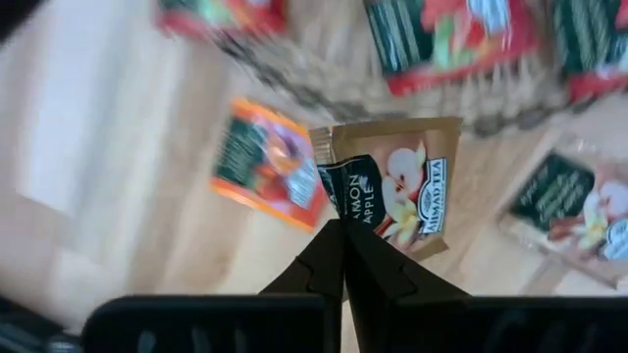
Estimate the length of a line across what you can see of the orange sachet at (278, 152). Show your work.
True size ≈ 6.4 cm
Edges: (255, 208), (293, 120)
Size in the image = √((293 - 255)² + (208 - 120)²) = 96 px
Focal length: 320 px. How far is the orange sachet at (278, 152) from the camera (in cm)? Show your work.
Depth = focal length · true size / size in the image = 320 · 6.4 / 96 = 21.3 cm
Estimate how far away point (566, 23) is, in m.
0.153
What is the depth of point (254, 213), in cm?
21.5
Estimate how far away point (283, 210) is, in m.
0.210
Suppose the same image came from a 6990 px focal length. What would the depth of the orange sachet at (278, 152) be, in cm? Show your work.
Depth = focal length · true size / size in the image = 6990 · 6.4 / 96 = 466.0 cm
